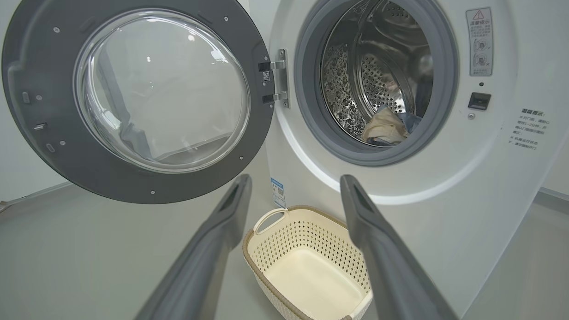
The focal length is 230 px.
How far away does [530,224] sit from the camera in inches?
27.28

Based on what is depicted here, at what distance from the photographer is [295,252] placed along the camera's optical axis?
2.106 ft

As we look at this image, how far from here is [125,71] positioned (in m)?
0.37

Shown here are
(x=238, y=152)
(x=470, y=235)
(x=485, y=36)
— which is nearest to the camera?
(x=485, y=36)

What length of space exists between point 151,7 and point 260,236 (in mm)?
491

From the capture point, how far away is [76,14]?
12.62 inches

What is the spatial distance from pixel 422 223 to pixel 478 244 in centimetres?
8.5

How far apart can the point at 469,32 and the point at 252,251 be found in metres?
0.55

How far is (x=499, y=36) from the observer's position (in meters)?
0.27

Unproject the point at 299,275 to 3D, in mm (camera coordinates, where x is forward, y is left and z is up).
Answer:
(591, -39, -316)

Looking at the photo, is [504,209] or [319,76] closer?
[504,209]

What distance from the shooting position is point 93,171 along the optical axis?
374 millimetres

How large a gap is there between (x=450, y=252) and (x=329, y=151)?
308mm

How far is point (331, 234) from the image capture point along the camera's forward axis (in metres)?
0.57

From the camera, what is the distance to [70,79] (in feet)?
1.09

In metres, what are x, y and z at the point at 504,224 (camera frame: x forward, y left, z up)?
(0.301, -0.313, -0.091)

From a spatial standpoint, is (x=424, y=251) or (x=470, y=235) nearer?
(x=470, y=235)

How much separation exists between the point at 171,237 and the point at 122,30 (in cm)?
66.1

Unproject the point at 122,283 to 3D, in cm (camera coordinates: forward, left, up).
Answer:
(61.0, 46.9, -35.6)

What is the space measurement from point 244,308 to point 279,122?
480 mm

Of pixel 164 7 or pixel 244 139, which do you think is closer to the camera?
pixel 164 7

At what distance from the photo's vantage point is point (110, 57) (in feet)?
1.18

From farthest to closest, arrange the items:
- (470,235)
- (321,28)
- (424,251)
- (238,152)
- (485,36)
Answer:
(238,152) → (321,28) → (424,251) → (470,235) → (485,36)
